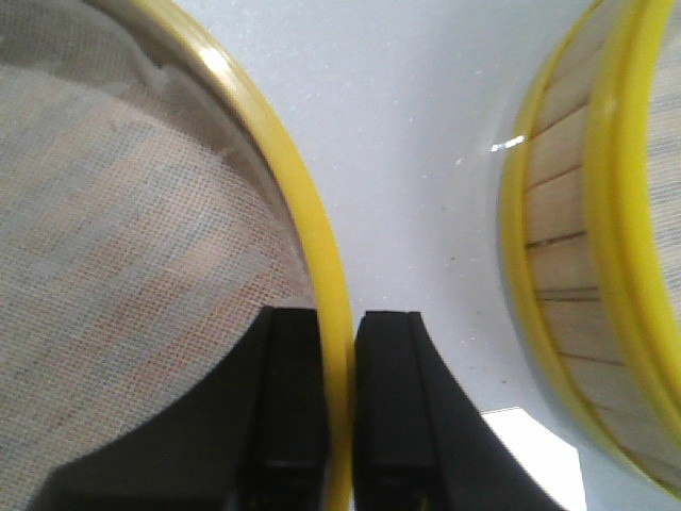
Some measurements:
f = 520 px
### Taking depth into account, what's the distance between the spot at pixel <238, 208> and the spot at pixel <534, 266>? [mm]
95 millimetres

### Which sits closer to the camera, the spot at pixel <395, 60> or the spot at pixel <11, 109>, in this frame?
the spot at pixel <11, 109>

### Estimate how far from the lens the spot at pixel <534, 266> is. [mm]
166 millimetres

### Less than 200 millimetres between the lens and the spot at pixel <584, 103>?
yes

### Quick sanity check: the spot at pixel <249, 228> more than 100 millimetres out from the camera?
yes

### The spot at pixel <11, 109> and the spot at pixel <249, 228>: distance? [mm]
78 millimetres

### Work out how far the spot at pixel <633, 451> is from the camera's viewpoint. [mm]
158 millimetres

